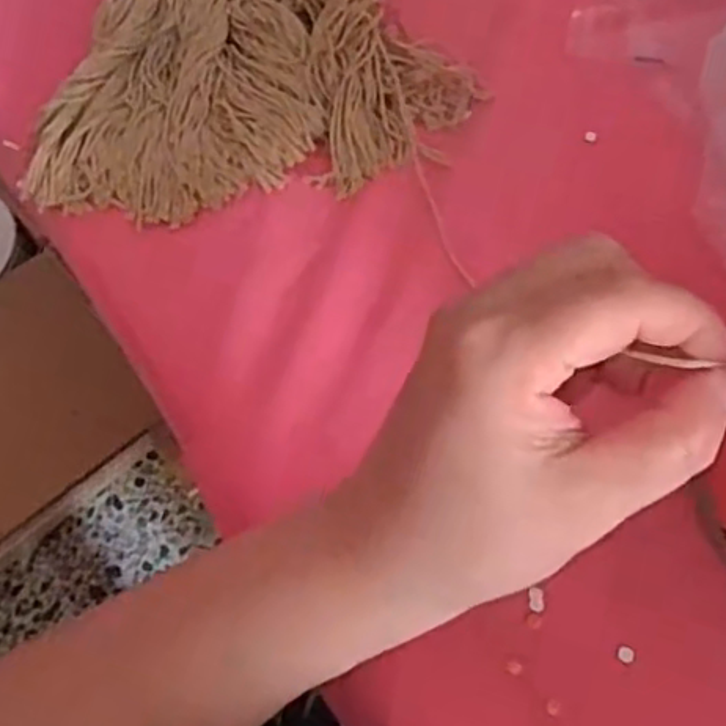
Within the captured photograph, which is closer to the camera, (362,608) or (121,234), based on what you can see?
(362,608)

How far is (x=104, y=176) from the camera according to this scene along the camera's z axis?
1.391ft

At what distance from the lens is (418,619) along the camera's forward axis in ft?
0.85

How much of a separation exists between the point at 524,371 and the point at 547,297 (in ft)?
0.07

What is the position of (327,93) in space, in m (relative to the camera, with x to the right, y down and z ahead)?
(-0.017, -0.132, 0.423)

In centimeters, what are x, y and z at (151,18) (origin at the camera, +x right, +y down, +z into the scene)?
(-10.6, -17.3, 43.0)

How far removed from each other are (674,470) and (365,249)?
208mm

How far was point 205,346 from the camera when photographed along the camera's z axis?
0.39 m

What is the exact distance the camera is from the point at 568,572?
334 millimetres

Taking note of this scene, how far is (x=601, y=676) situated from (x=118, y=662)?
160 millimetres

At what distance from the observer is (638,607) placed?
1.076 feet

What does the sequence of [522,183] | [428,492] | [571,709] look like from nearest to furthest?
[428,492] → [571,709] → [522,183]

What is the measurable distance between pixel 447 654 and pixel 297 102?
0.26m

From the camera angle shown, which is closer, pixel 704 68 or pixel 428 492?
pixel 428 492

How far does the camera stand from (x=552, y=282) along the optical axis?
0.23m

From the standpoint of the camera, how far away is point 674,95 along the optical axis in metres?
0.42

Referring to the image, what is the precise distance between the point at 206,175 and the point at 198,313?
0.07 meters

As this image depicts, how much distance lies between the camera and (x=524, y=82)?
1.440 feet

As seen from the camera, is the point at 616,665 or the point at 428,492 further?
the point at 616,665

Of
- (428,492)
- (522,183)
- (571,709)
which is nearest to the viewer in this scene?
(428,492)

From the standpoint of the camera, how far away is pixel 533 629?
324mm

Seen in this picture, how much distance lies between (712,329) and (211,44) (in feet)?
0.96

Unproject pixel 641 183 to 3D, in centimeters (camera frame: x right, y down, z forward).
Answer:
(12.8, -8.3, 40.3)
